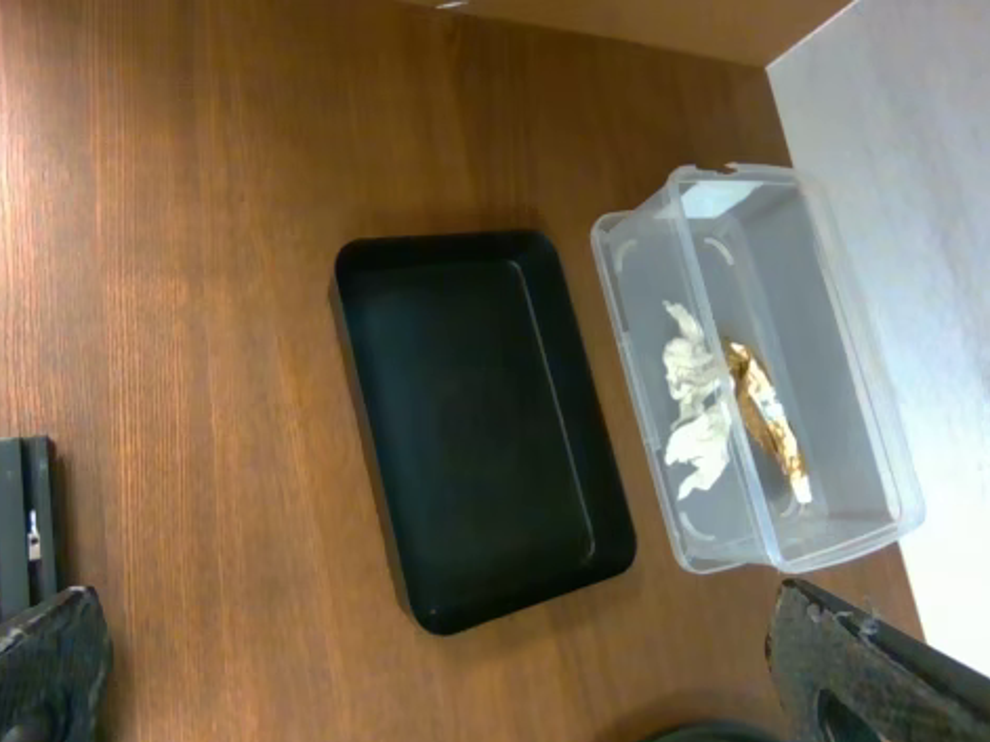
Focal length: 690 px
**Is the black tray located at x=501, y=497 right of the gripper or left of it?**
Right.

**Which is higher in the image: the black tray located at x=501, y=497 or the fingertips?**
The black tray located at x=501, y=497.

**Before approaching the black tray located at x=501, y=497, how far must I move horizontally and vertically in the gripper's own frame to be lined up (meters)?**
0.041 m to the right, then 0.230 m down.

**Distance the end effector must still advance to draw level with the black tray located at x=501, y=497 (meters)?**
~0.348 m.

